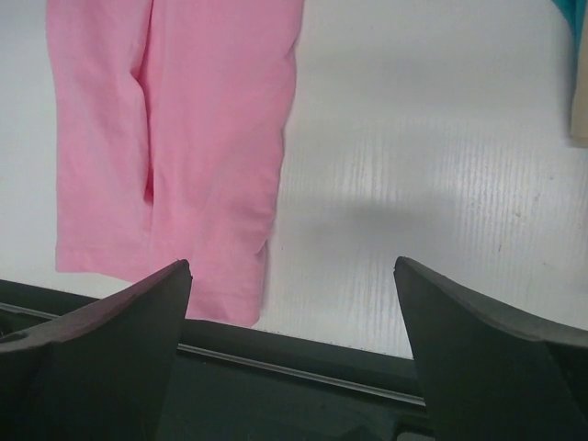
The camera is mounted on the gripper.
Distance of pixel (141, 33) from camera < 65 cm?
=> Yes
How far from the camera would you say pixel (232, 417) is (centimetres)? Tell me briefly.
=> Along the camera's viewing axis, pixel (232, 417) is 31.4 cm out.
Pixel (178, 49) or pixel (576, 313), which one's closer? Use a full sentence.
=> From the camera's viewpoint, the closer of pixel (576, 313) and pixel (178, 49) is pixel (576, 313).
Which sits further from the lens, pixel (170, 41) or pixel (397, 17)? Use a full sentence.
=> Depth comparison of pixel (397, 17) and pixel (170, 41): the farther is pixel (170, 41).
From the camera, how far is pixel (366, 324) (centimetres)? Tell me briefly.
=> The depth at pixel (366, 324) is 27.6 cm.
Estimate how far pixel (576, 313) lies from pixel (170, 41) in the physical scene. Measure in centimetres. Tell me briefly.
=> Going straight from pixel (170, 41) to pixel (576, 313) covers 37.1 cm.
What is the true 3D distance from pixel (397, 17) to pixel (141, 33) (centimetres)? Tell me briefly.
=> The distance from pixel (397, 17) to pixel (141, 33) is 21.3 cm.
